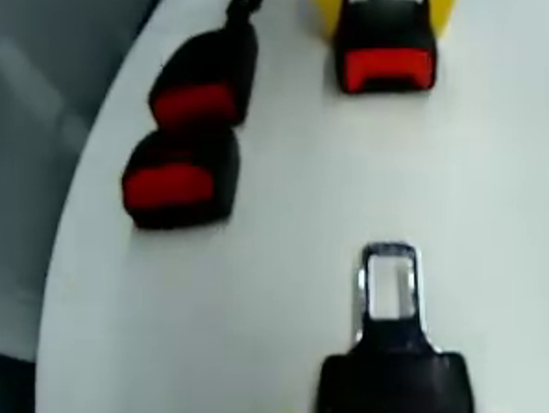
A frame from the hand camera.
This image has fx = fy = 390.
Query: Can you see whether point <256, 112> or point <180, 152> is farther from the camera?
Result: point <256, 112>
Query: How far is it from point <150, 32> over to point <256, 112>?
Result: about 16.7 cm
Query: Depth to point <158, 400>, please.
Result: about 14.3 cm
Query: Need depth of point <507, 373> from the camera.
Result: about 11.3 cm
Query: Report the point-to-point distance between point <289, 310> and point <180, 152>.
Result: about 8.0 cm
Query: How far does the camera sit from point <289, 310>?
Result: about 14.8 cm
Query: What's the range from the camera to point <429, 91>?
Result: about 19.0 cm
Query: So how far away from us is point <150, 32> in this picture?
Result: about 30.1 cm
